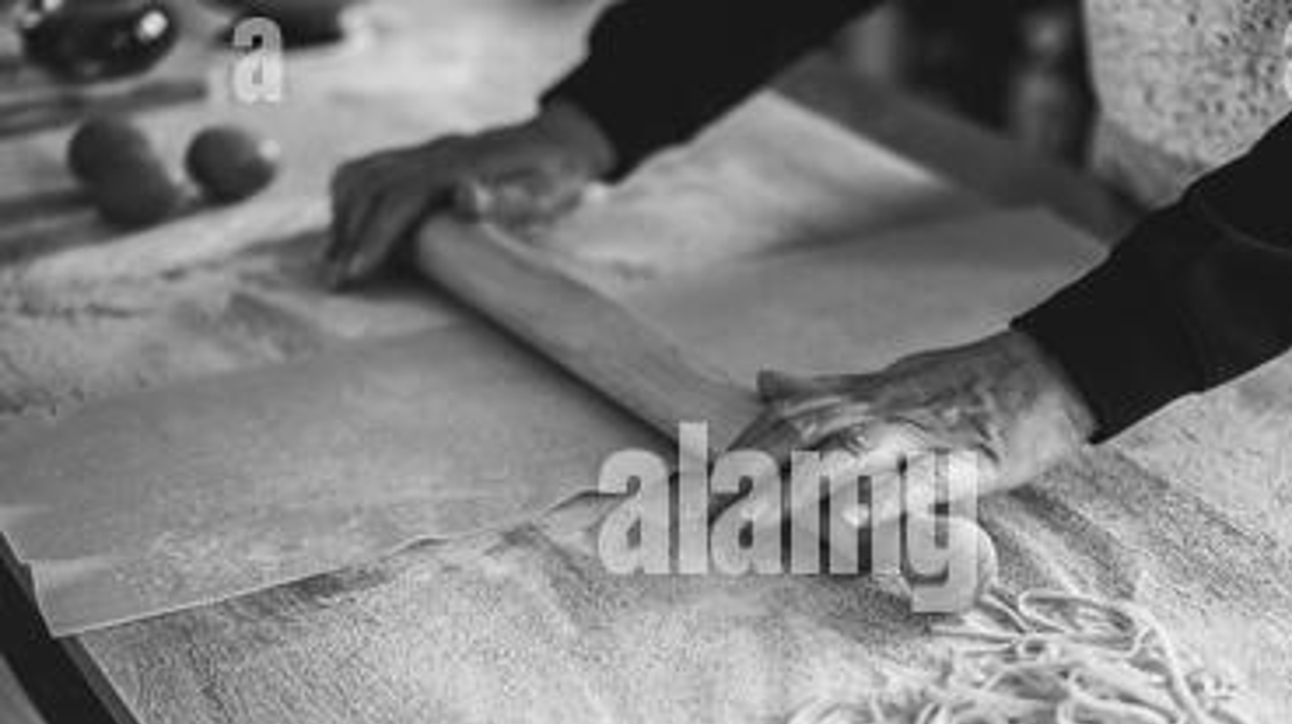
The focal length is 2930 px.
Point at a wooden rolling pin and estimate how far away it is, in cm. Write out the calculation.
Position in the image: (635, 368)
Endpoints: (425, 229), (985, 585)
Span in pixels = √((985 − 425)² + (585 − 229)²) = 664 px
True span ≈ 31.0 cm
Depth = focal length × true span / span in pixels = 2930 × 31.0 / 664 = 136.8 cm
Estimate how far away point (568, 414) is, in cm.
135.0
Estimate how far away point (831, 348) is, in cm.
141.0
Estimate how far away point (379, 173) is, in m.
1.506
